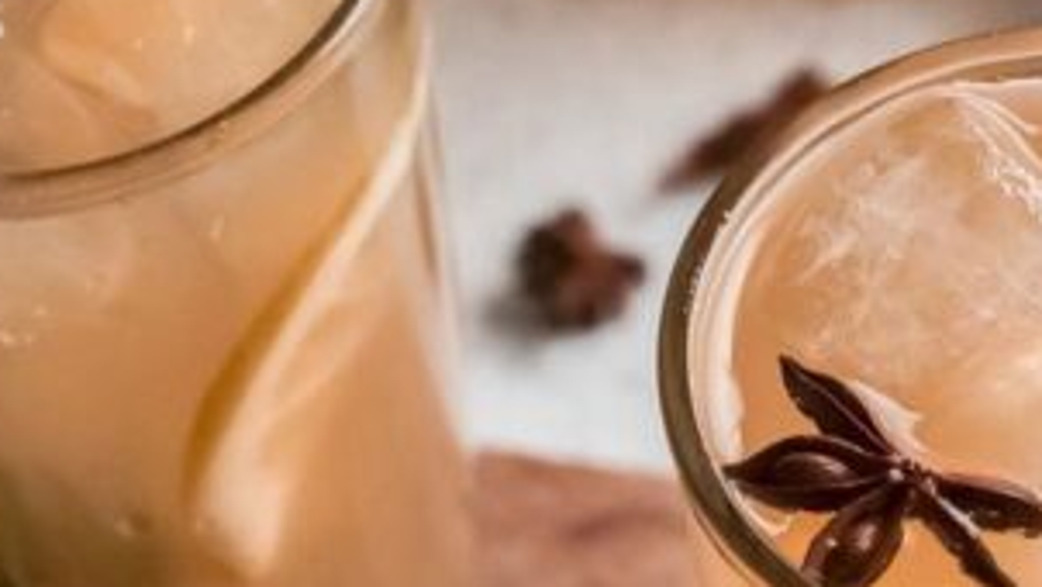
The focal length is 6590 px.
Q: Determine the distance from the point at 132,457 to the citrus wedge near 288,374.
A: It comes to 1.8 centimetres.
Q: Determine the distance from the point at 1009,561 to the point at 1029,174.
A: It comes to 4.6 centimetres.
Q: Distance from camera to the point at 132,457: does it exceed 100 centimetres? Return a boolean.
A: false
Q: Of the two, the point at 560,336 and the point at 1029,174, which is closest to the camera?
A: I'd say the point at 1029,174.
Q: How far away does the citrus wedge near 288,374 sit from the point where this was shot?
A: Looks like 68.4 centimetres.
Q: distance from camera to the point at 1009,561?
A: Somewhere near 61.4 centimetres.
